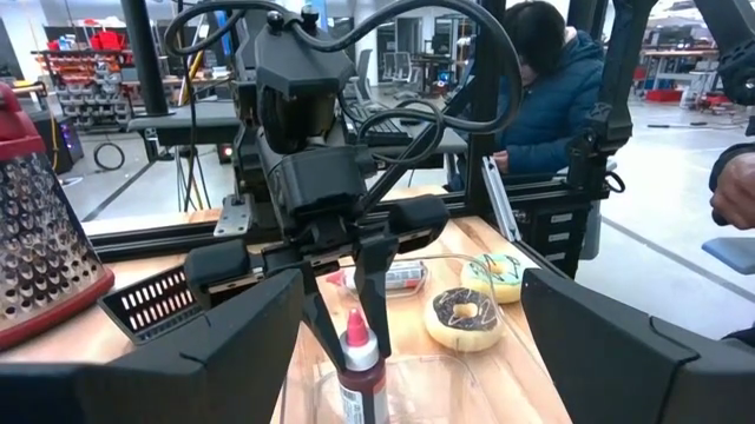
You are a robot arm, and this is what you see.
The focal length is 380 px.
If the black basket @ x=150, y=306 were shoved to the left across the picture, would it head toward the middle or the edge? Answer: the edge
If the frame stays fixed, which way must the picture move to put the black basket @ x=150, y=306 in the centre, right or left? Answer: right
